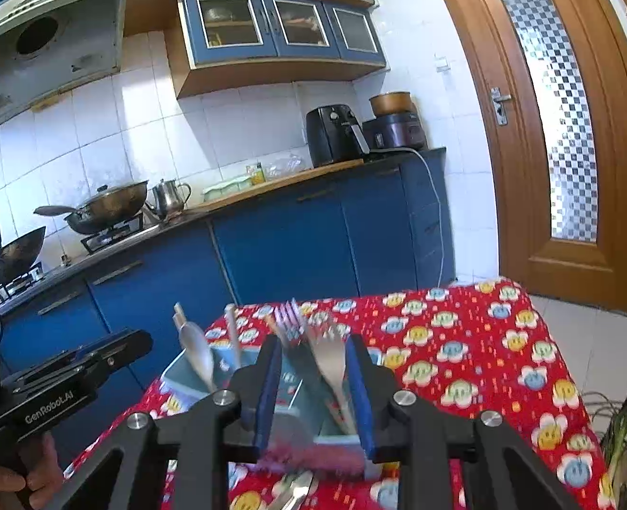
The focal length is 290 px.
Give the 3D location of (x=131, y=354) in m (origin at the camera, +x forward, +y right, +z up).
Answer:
(0.161, -0.122, -0.065)

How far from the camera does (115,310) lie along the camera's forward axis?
0.630 meters

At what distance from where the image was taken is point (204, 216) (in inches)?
29.67

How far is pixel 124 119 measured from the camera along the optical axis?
965 millimetres

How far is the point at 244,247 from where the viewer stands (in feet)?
2.741

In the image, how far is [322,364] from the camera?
0.217m

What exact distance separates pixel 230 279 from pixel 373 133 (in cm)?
105.2

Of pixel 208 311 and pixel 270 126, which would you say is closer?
pixel 208 311

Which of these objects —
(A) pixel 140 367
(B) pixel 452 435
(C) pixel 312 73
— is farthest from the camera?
(C) pixel 312 73

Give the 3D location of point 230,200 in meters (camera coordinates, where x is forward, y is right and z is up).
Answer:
(0.772, -0.226, 0.151)

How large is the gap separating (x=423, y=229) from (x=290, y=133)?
0.831 metres

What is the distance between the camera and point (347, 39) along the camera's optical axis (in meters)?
1.208

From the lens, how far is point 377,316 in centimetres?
43.7

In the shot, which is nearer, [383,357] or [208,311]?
[383,357]

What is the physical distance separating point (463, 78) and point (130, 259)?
5.098 ft

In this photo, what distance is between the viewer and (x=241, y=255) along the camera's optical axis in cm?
83.1

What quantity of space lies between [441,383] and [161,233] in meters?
0.698

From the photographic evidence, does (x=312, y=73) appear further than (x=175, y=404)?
Yes

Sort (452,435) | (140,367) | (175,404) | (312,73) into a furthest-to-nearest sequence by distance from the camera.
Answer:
1. (312,73)
2. (140,367)
3. (175,404)
4. (452,435)

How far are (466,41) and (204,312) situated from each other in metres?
1.585

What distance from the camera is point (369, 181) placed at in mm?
1104

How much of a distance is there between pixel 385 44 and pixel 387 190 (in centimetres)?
96.5

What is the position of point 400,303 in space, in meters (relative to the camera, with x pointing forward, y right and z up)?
(0.454, 0.140, -0.077)
